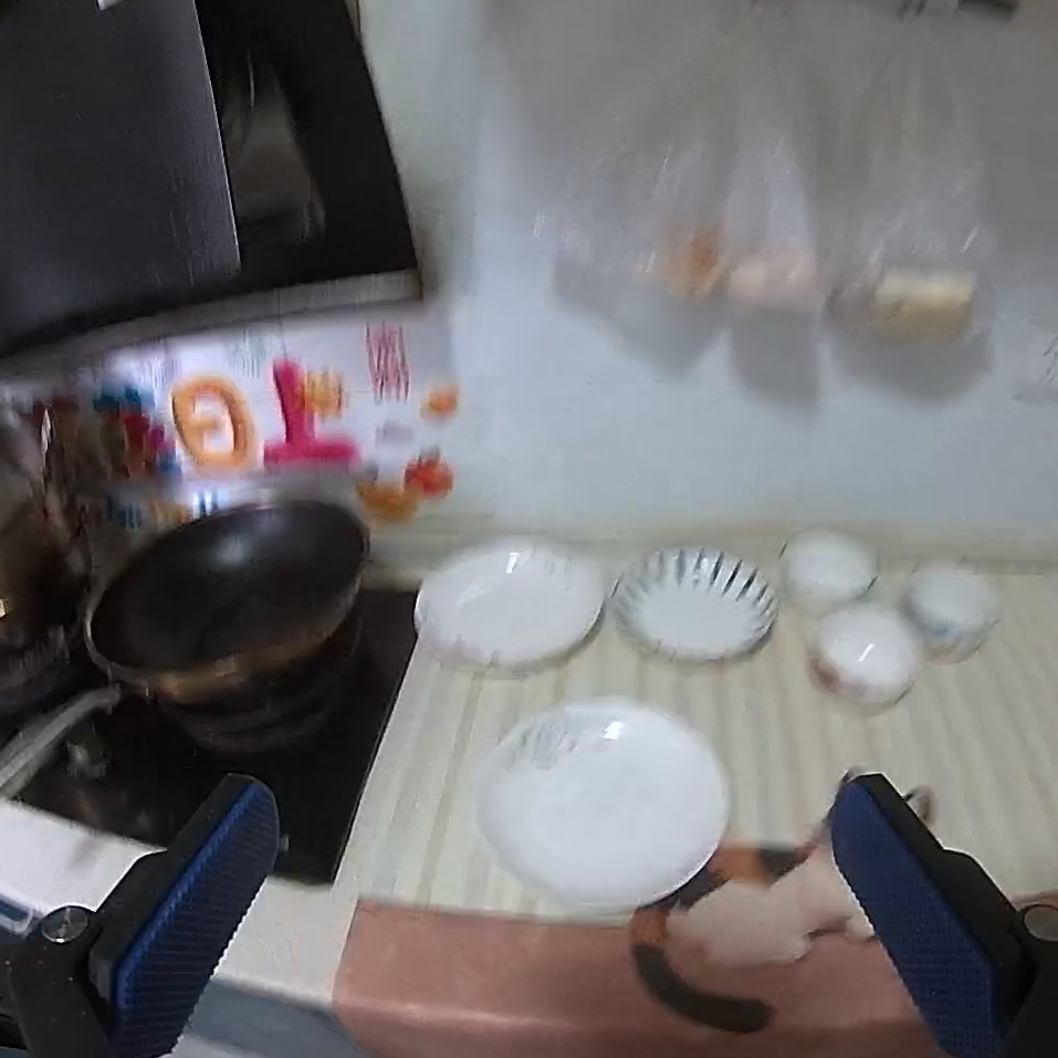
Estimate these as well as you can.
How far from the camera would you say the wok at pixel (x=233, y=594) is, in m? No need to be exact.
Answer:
It's roughly 0.70 m from the lens.
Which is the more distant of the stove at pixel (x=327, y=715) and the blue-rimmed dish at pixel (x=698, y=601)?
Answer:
That would be the blue-rimmed dish.
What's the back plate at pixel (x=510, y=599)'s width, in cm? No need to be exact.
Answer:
roughly 21 cm
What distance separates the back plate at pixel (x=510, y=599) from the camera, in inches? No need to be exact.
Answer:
Its depth is about 31 in.
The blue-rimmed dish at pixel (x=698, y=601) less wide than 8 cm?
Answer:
no
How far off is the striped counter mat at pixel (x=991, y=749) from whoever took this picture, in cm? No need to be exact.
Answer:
It's about 58 cm away.
